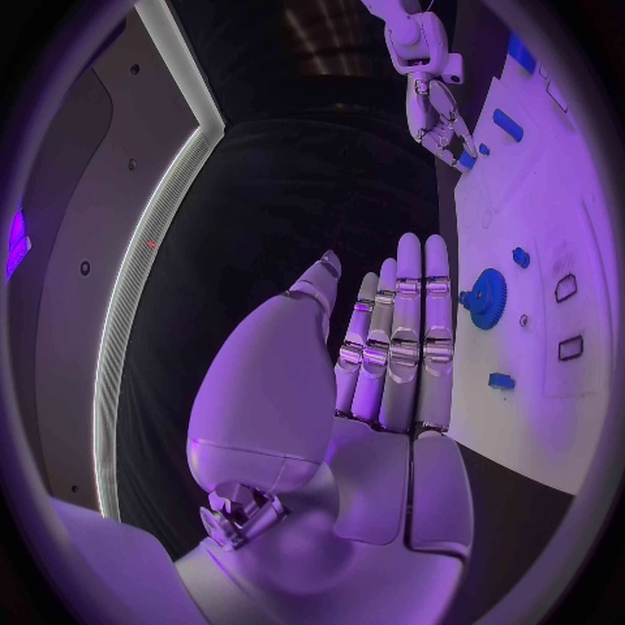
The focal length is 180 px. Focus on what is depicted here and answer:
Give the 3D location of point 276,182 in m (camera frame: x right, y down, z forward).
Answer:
(-0.179, -0.470, 0.711)

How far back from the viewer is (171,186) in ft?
3.228

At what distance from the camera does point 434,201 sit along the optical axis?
0.600 m

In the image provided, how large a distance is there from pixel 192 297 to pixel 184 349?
0.190 meters

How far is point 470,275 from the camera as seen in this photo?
21.8 centimetres

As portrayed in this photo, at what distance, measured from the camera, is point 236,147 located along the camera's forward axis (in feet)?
3.030

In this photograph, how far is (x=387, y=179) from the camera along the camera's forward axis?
58.9cm

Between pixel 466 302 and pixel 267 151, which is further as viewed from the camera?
pixel 267 151

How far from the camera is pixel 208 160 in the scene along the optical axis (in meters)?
1.008

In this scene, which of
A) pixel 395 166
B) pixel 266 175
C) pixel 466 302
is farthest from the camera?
pixel 266 175

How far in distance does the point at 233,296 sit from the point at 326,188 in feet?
1.616

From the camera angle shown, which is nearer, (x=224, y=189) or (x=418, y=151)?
(x=418, y=151)

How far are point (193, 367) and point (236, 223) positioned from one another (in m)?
0.531

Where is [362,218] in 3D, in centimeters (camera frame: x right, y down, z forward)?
(16.3, -26.7, 58.0)

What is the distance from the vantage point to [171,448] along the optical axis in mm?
548

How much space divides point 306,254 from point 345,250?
0.434ft

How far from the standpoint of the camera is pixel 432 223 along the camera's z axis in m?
0.583

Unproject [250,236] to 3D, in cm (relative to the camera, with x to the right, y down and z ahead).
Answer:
(-26.7, -25.0, 67.1)

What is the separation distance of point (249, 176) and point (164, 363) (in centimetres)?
86.2

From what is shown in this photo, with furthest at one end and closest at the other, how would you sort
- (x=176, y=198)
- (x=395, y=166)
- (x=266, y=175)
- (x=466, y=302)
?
(x=176, y=198), (x=266, y=175), (x=395, y=166), (x=466, y=302)

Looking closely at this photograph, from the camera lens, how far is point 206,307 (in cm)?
65.0

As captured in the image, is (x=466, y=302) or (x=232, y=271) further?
(x=232, y=271)

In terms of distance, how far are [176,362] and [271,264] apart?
562mm
